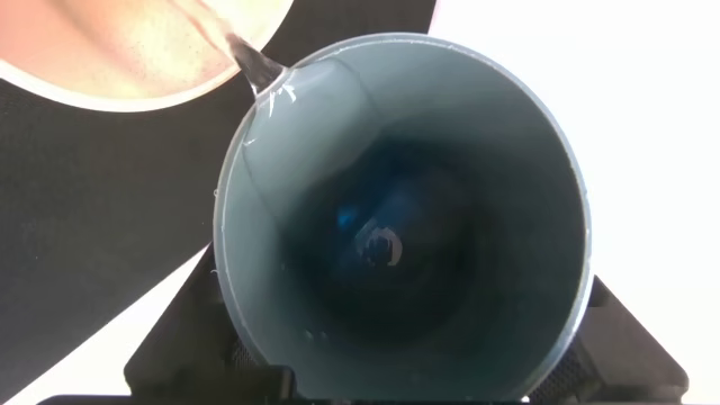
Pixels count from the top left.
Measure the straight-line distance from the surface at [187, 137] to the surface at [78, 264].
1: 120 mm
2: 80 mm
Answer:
1: 120 mm
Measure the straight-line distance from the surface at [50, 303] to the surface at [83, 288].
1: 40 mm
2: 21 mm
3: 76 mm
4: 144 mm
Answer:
2: 21 mm
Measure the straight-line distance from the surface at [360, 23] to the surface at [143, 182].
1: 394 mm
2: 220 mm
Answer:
2: 220 mm
